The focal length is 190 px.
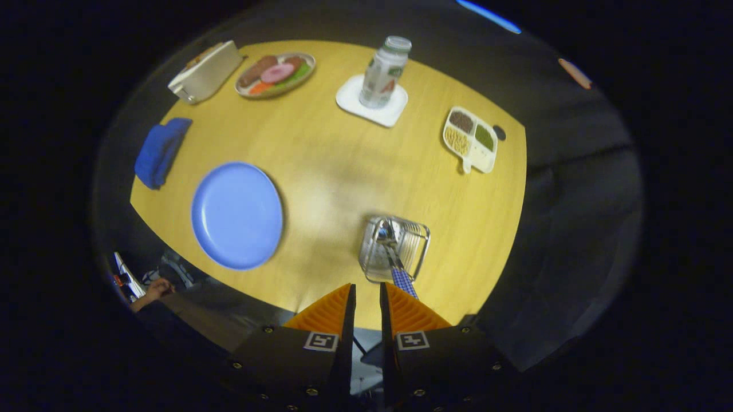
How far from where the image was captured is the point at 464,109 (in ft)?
1.175

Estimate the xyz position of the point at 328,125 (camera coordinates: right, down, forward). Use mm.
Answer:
(-81, -193, 316)

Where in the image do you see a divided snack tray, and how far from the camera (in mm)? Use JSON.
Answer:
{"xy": [471, 139], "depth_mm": 355}

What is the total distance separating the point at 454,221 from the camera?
14.53 inches

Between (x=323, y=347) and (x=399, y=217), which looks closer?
(x=323, y=347)

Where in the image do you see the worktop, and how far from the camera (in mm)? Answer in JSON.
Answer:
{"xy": [343, 166], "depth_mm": 324}

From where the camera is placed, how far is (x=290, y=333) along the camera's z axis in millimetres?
62

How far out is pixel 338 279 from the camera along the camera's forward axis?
1.054 feet

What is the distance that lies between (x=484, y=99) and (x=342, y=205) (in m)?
0.551

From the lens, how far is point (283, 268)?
301 millimetres

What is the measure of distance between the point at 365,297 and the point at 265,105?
1.659ft

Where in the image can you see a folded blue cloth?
(160,151)

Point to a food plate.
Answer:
(275, 74)

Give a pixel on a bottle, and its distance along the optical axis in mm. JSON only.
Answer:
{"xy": [385, 73], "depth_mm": 203}

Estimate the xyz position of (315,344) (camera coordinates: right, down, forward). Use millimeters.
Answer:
(-24, 63, 58)

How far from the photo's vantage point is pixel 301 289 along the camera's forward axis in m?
0.306

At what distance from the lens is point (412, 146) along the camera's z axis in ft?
1.142

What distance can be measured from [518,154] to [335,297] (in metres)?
0.612

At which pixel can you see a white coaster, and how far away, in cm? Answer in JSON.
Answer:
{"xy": [384, 115], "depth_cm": 33.0}

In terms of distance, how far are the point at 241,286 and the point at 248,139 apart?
0.335 metres

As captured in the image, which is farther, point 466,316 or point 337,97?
point 466,316

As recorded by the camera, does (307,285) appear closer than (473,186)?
Yes

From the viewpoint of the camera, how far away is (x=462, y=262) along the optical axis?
0.376 metres
